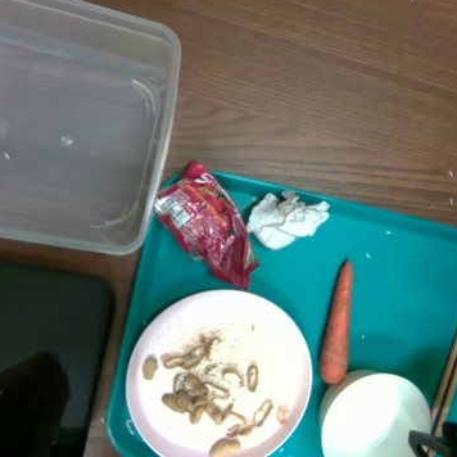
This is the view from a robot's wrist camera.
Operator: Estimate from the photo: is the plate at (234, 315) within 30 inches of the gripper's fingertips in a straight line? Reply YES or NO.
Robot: YES
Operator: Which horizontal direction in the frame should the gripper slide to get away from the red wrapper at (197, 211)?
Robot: right
